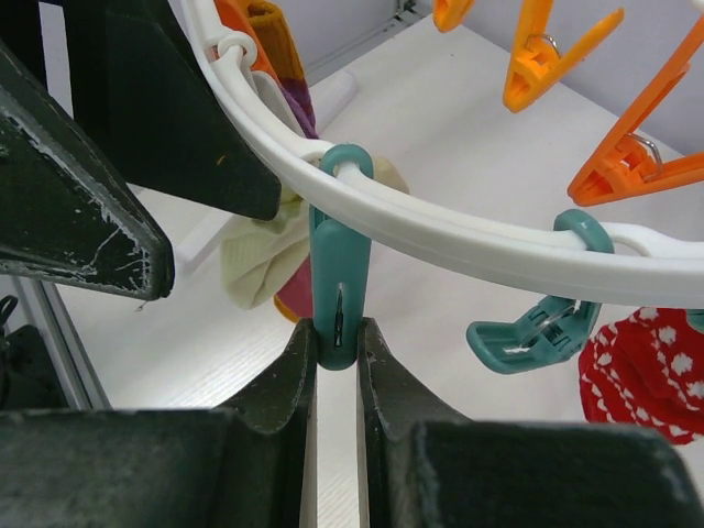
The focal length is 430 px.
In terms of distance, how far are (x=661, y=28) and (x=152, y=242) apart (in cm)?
60.4

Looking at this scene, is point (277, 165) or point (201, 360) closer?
point (277, 165)

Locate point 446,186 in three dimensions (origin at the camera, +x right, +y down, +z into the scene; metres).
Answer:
(0.118, -0.102, 0.540)

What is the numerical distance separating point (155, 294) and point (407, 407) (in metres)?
0.054

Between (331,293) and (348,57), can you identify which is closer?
(331,293)

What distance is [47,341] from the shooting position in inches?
19.42

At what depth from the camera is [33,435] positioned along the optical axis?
0.033 meters

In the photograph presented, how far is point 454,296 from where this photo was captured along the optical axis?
470 millimetres

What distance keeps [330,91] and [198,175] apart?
53.3 cm

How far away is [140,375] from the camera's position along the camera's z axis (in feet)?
1.520

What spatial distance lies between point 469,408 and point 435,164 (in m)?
0.306

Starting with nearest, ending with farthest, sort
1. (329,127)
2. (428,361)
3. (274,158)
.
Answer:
(274,158)
(428,361)
(329,127)

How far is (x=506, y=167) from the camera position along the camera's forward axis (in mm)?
544

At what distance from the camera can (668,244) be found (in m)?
0.085

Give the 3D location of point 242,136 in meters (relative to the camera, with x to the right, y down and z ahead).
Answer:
(-0.031, -0.037, 0.123)

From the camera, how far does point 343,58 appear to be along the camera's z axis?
70.5cm

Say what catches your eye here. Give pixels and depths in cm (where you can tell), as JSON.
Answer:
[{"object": "pale sock", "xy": [264, 259]}, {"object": "teal clip", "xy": [339, 275], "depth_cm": 11.2}]

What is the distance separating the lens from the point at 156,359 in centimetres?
47.0
